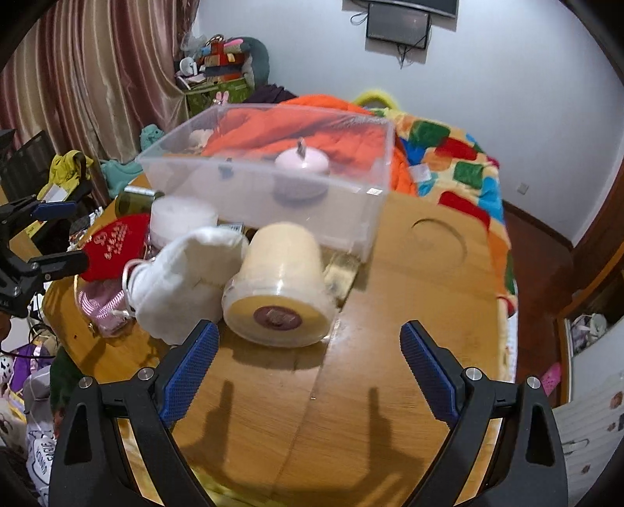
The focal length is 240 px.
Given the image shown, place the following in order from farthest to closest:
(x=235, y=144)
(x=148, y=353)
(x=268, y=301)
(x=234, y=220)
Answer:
(x=235, y=144)
(x=234, y=220)
(x=148, y=353)
(x=268, y=301)

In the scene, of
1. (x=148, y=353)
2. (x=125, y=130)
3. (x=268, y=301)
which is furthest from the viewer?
(x=125, y=130)

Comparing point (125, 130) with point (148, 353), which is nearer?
point (148, 353)

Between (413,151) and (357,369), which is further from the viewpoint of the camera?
(413,151)

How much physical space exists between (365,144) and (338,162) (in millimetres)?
49

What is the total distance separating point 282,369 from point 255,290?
0.234 feet

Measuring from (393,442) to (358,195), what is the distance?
17.5 cm

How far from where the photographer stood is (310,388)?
14.7 cm

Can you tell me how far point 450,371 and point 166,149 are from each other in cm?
32.7

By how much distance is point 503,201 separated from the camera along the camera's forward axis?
1440 mm

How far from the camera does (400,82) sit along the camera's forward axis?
1234mm

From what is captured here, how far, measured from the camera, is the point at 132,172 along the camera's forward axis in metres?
1.352

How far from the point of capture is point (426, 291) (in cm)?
19.7

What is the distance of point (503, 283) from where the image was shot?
0.387 m

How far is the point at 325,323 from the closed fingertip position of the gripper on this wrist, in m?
0.011

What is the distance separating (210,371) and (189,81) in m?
2.070

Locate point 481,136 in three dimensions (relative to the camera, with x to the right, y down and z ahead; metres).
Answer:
(1.252, -0.877, 1.223)

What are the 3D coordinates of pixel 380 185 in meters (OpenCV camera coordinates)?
(0.049, -0.049, 0.153)

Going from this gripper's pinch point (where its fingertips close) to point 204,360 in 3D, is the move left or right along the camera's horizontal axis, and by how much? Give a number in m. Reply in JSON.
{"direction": "left", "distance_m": 0.046}

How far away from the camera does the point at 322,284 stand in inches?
5.36

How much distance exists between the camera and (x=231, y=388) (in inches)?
5.67

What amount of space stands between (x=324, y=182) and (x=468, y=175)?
63.5cm

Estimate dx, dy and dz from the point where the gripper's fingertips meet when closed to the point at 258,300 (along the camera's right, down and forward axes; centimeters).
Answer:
(-2.6, -1.5, -0.8)

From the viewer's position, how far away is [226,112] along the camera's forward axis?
0.292 meters

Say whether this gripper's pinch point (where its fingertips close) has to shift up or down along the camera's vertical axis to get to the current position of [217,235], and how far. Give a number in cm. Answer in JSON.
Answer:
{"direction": "up", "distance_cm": 4.8}

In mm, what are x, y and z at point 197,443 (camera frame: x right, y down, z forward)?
(-76, 127, 116)
